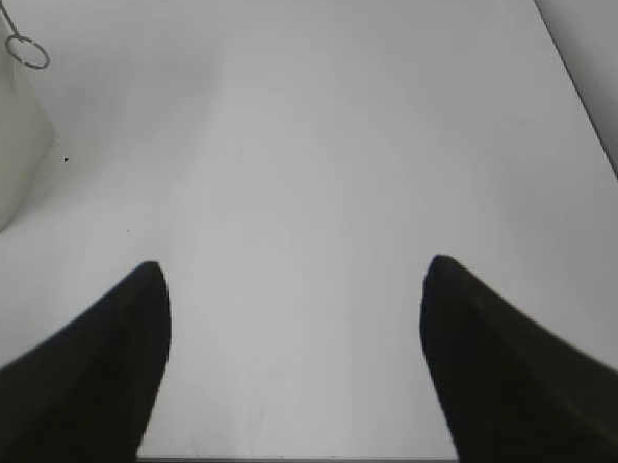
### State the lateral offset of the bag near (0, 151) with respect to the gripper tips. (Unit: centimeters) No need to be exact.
19 centimeters left

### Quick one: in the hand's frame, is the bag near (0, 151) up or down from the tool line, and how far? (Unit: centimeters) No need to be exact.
4 centimeters down

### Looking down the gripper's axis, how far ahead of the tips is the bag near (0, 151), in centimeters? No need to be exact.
approximately 22 centimeters

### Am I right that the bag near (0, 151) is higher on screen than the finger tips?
yes

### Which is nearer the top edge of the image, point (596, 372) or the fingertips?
the fingertips

